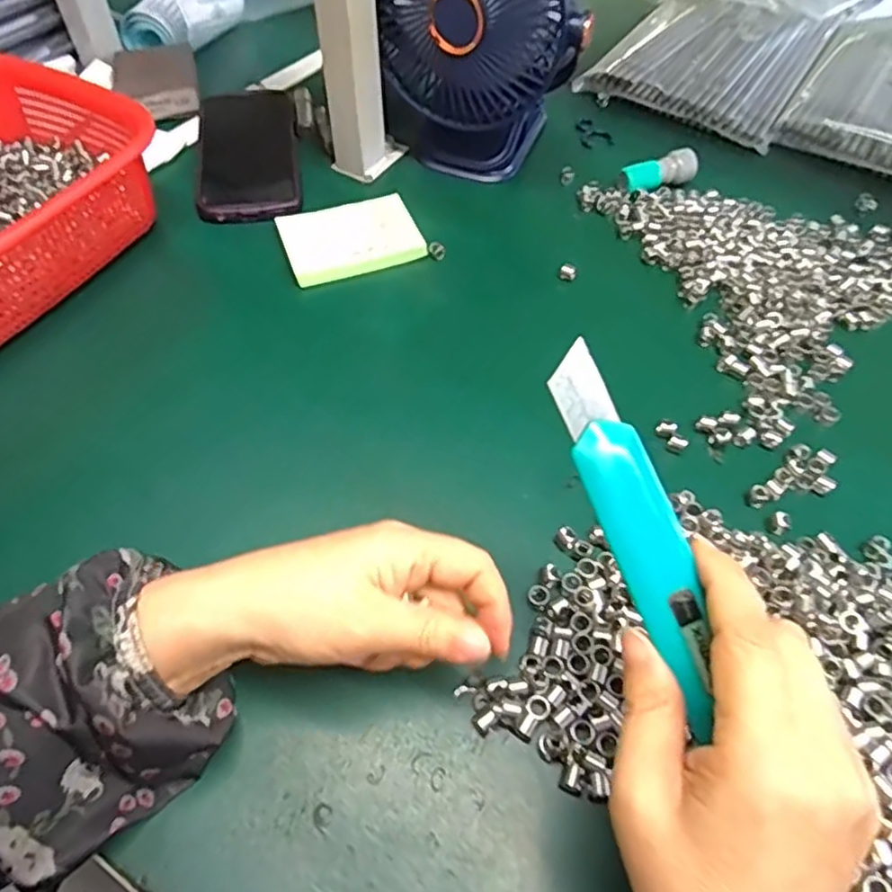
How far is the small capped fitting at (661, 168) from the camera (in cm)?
52.7
